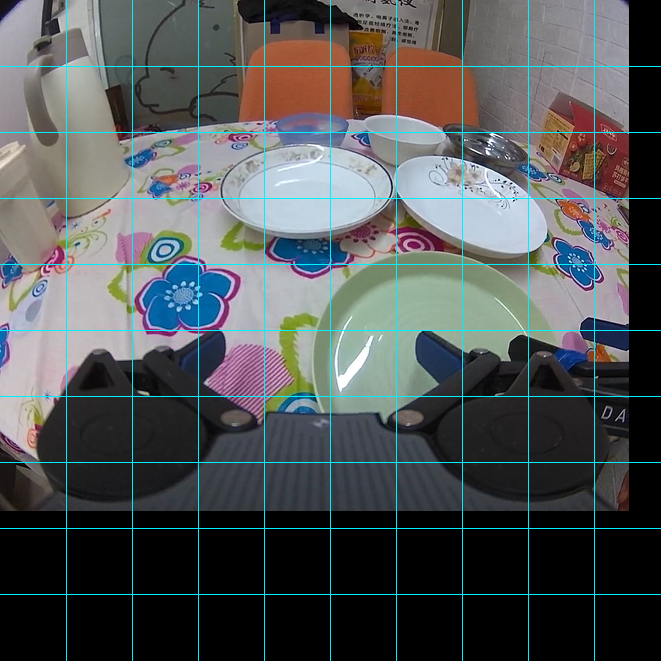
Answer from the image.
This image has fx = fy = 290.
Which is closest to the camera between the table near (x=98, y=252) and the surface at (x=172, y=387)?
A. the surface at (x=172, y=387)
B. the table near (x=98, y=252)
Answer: A
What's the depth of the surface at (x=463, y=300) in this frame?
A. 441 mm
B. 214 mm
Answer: B
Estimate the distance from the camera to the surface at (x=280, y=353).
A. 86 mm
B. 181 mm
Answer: B
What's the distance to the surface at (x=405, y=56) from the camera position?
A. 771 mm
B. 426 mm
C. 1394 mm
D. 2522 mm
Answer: A
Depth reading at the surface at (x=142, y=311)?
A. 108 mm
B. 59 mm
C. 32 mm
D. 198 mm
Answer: D
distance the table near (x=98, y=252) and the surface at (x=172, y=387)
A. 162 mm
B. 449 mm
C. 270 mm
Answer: C
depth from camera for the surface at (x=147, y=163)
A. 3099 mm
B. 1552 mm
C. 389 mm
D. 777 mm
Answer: C
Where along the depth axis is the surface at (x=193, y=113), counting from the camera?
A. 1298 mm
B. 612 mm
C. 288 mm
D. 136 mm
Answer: A
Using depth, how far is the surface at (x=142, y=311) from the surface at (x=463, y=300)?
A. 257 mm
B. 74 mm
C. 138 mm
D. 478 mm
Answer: A
